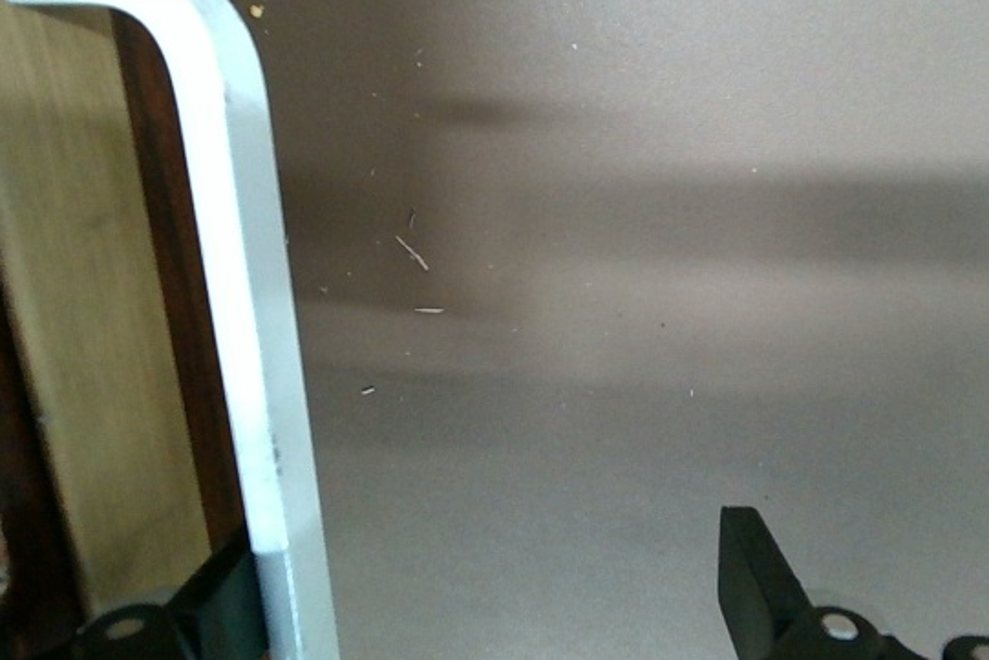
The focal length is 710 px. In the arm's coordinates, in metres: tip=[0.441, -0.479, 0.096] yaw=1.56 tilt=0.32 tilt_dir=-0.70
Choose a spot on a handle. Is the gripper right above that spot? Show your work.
Handle: at (242, 264)
Where the gripper would land: (587, 329)
Offset right in the picture ≈ -0.031 m
Offset up in the picture ≈ 0.075 m
Picture right, in the arm's axes = (cos(yaw), sin(yaw)) = (cos(1.56), sin(1.56)) = (0.011, 1.000)
Picture up, in the arm's axes = (-sin(yaw), cos(yaw)) = (-1.000, 0.011)
Move = offset right · picture right + offset up · picture up = -0.031 · (0.011, 1.000) + 0.075 · (-1.000, 0.011) = (-0.075, -0.030) m
Goal = tip + move = (0.441, -0.479) + (-0.075, -0.030) = (0.366, -0.509) m
Distance to move = √((-0.075)² + (-0.030)²) = 0.081 m
Lined up (within 0.02 m)? 0.081 ≥ 0.02, so no
